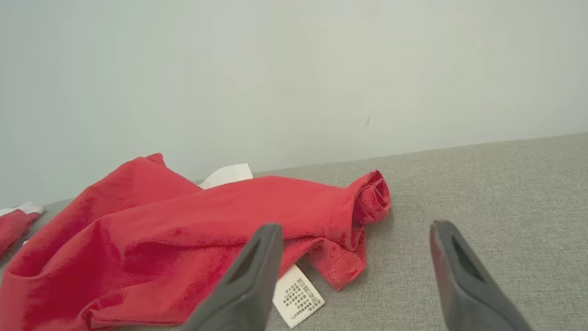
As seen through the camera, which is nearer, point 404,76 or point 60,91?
point 404,76

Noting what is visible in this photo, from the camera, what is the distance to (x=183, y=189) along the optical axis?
1.268ft

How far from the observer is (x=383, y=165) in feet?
1.329

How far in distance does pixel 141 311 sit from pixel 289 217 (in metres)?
0.114

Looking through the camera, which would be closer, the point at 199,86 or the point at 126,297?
the point at 126,297

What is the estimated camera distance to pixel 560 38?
0.468 metres

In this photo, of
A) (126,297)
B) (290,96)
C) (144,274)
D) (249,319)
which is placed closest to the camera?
(249,319)

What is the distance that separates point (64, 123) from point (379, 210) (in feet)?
2.371

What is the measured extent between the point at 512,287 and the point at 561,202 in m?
0.103

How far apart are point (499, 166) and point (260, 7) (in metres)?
0.420

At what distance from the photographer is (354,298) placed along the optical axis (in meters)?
0.221

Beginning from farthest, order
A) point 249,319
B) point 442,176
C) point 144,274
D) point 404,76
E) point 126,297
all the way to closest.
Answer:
1. point 404,76
2. point 442,176
3. point 144,274
4. point 126,297
5. point 249,319

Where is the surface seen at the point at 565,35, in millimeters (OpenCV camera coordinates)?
(364, -180, 464)

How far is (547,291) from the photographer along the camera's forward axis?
7.04 inches

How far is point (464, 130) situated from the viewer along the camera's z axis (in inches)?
21.82

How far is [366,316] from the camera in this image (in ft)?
0.676

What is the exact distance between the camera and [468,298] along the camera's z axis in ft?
0.240

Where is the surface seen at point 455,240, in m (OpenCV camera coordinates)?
(0.043, 0.020, 0.092)

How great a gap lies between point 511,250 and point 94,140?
770 mm

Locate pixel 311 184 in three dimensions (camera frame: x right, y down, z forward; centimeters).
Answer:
(1.5, 1.5, 29.7)

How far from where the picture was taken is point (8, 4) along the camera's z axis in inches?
28.86

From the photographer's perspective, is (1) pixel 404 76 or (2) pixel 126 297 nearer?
(2) pixel 126 297

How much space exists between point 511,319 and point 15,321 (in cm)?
27.8
